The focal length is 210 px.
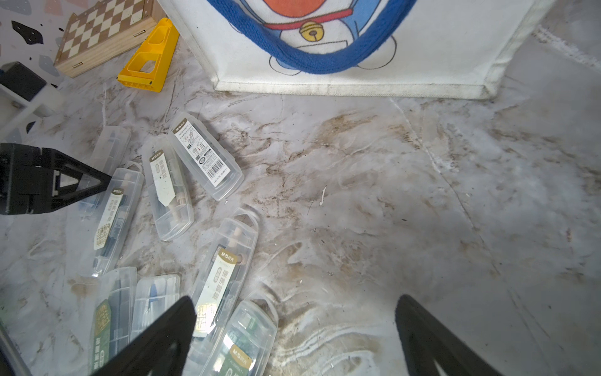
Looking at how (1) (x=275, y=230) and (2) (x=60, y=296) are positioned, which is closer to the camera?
(1) (x=275, y=230)

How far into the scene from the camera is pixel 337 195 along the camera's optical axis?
0.20 m

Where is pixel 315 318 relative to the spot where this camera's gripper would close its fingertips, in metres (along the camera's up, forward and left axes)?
(-0.054, 0.085, -0.016)

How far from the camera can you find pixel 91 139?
35.5 cm

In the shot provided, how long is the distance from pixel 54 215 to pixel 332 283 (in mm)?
434

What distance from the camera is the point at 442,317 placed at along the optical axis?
0.15 meters

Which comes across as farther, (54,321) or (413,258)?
(54,321)

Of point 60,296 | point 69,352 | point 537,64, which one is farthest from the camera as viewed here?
point 60,296

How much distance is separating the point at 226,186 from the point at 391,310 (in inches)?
7.37

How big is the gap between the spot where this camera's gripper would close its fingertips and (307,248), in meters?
0.10

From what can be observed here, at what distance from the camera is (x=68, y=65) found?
409 millimetres

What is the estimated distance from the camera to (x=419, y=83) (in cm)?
20.5

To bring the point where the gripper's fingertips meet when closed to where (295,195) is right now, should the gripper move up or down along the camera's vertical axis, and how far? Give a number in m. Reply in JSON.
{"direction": "up", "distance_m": 0.042}

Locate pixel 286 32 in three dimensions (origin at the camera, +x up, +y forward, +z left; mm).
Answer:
(122, 179, 8)

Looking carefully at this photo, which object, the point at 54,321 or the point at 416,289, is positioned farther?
the point at 54,321

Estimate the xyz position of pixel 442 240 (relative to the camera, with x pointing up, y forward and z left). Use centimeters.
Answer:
(-4.0, 16.9, -11.8)

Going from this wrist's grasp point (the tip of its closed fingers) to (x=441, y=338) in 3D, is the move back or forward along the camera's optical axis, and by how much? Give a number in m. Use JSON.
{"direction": "back", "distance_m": 0.026}

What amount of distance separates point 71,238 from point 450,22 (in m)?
0.49

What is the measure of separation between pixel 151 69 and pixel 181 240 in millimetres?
287

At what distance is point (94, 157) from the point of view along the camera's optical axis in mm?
331

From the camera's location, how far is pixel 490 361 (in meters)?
0.14

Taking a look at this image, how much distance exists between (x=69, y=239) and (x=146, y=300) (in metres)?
0.19

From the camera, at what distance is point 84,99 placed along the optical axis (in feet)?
1.31

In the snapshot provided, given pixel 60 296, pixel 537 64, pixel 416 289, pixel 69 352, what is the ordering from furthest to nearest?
pixel 60 296 → pixel 69 352 → pixel 537 64 → pixel 416 289

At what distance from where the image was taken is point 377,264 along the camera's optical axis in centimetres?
17.8

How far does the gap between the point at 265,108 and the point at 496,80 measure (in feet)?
0.74

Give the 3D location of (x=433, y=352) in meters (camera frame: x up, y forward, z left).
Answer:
(-0.053, 0.072, -0.047)
